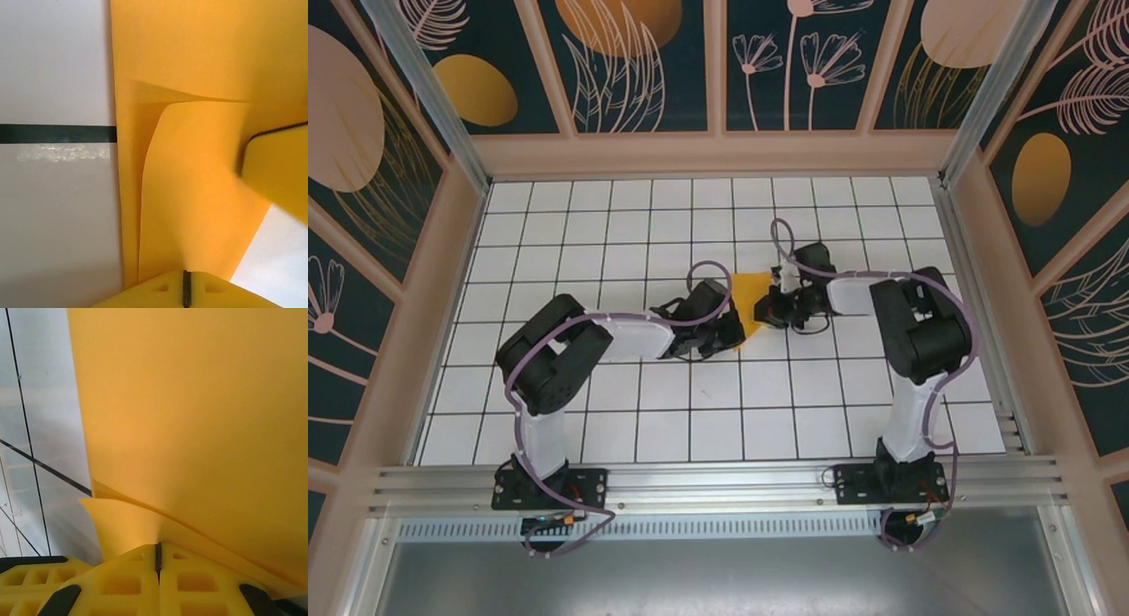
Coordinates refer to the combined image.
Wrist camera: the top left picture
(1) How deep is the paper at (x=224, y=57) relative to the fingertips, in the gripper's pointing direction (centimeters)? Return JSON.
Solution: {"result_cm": 3.3}
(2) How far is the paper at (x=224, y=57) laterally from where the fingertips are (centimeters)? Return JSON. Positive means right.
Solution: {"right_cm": 1.1}
